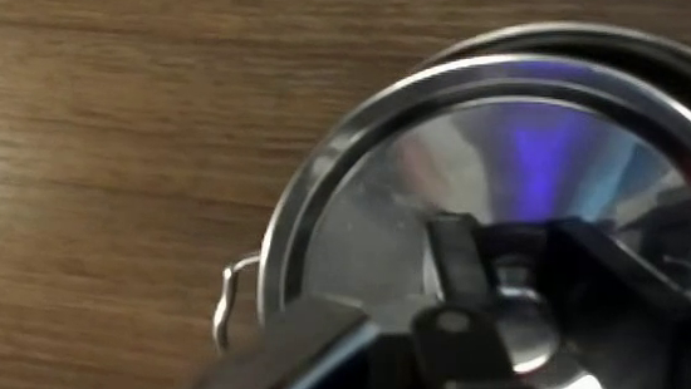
Which has more distance from the camera: the spot at column 527, row 8 or the spot at column 516, row 237?
the spot at column 527, row 8

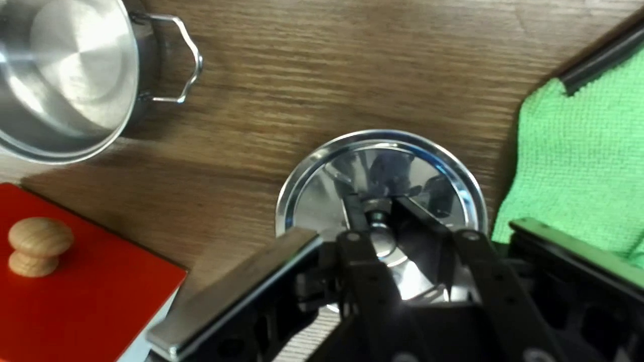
Which has more distance from the camera: the spot at column 435, row 233 or the spot at column 142, row 59?
the spot at column 142, row 59

